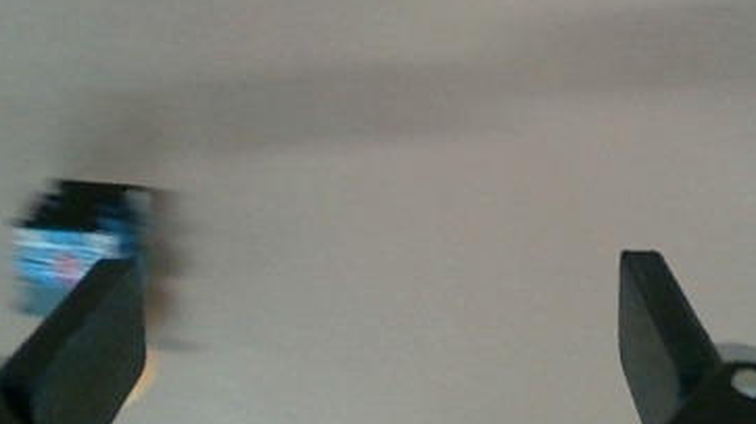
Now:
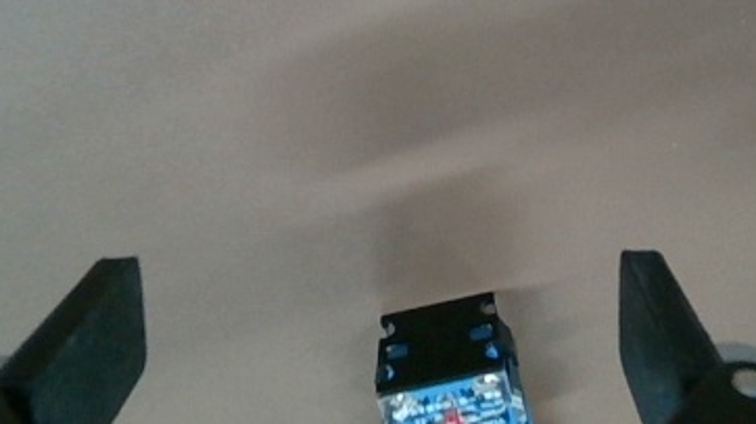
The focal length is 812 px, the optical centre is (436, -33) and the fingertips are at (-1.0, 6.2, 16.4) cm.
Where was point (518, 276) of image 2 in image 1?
[165, 180]
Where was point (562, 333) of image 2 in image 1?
[190, 230]
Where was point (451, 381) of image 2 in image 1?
[72, 232]
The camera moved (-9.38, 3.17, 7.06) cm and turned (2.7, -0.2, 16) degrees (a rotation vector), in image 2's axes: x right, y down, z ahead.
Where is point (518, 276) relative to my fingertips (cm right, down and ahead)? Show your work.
Same point in image 1: (165, 180)
Lens distortion: small
Without the rotation = (165, 180) rotated by (-2.7, 0.2, -16) degrees = (239, 288)
Parallax in x = 239 − 518 = -279 px
Pixels from centre = 239 − 436 = -197 px
Depth = (focal length × move right − pixels from centre × move ahead) / parallax = (812 × (-9.38) − (-197) × 7.06) / (-279) = (-7616.56 − (-1390.82)) / (-279) = -6225.74 / (-279) = 22.3 cm
Right of the camera = (x − centre x) × depth / focal length = (518 − 436) × 22.3 / 812 = 2.3 cm
Down from the camera = (y − centre y) × depth / focal length = (276 − (-33)) × 22.3 / 812 = 8.5 cm
From the fingertips = (right, down, depth) − fingertips = (2.3, 8.5, 22.3) − (-1.0, 6.2, 16.4) = (3.3, 2.3, 5.9) cm
Would closing now pinch that exact spot? no
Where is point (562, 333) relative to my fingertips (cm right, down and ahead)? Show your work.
Same point in image 1: (190, 230)
Lens distortion: small
Without the rotation = (190, 230) rotated by (-2.7, 0.2, -16) degrees = (277, 331)
Parallax in x = 277 − 562 = -285 px
Pixels from centre = 277 − 436 = -159 px
Depth = (focal length × move right − pixels from centre × move ahead) / parallax = (812 × (-9.38) − (-159) × 7.06) / (-285) = (-7616.56 − (-1122.54)) / (-285) = -6494.02 / (-285) = 22.8 cm
Right of the camera = (x − centre x) × depth / focal length = (562 − 436) × 22.8 / 812 = 3.5 cm
Down from the camera = (y − centre y) × depth / focal length = (333 − (-33)) × 22.8 / 812 = 10.3 cm
From the fingertips = (right, down, depth) − fingertips = (3.5, 10.3, 22.8) − (-1.0, 6.2, 16.4) = (4.5, 4.1, 6.4) cm
Would closing now pinch that exact spot? no
